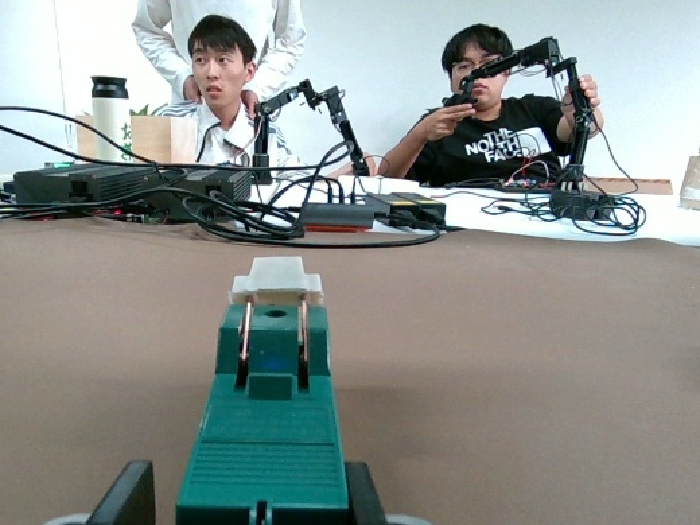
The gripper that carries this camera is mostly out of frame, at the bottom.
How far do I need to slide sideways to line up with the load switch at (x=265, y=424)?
Right: 3 millimeters.
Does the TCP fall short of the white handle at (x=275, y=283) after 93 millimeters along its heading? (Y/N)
N.
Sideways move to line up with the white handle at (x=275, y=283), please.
Right: 4 millimeters.
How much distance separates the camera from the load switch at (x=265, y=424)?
161 millimeters.
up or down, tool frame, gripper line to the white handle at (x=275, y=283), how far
Up: 68 millimeters.
